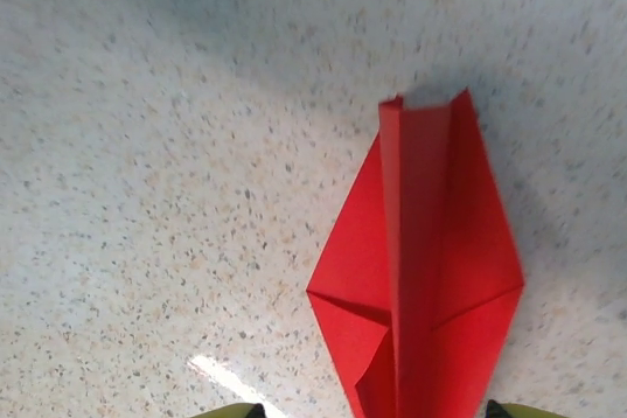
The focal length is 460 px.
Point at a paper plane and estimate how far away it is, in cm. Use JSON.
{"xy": [420, 311], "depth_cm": 19.1}
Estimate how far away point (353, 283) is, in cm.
22.4
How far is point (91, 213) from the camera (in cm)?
27.0
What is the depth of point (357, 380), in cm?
21.4
